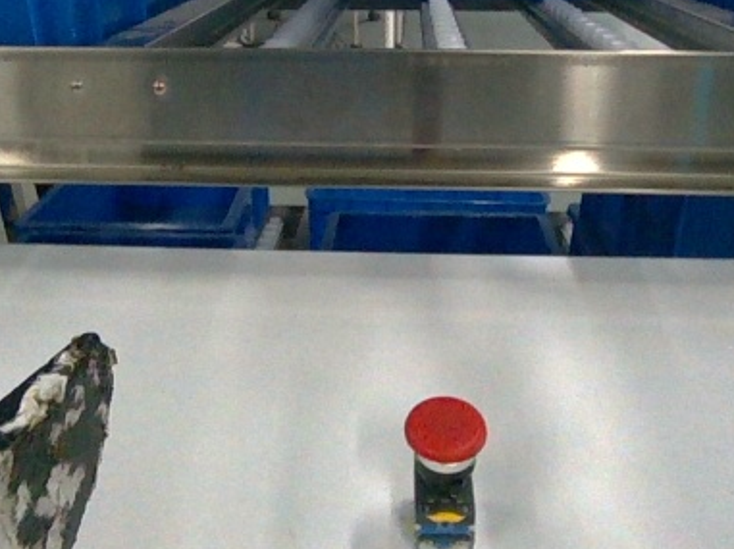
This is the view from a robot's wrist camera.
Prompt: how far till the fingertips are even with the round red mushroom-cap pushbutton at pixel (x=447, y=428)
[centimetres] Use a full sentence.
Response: Along the tool axis, the round red mushroom-cap pushbutton at pixel (x=447, y=428) sits beyond the tool tip by 17.9 cm.

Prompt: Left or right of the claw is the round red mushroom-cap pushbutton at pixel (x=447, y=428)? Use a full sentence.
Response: The round red mushroom-cap pushbutton at pixel (x=447, y=428) is positioned to the gripper's right.

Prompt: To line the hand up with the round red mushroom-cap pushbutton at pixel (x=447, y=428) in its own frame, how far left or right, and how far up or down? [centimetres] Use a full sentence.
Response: The sideways and vertical offset from the gripper's axis to the round red mushroom-cap pushbutton at pixel (x=447, y=428) is 2.8 cm to the right and 21.4 cm down.

